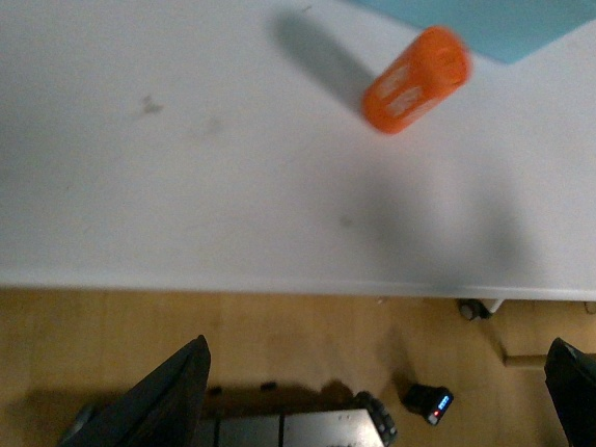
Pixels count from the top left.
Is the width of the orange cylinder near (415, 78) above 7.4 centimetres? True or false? False.
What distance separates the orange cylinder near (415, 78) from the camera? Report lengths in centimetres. In this image, the depth of the orange cylinder near (415, 78) is roughly 27.7 centimetres.
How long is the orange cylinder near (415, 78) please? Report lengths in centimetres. The longest side of the orange cylinder near (415, 78) is approximately 8.8 centimetres.
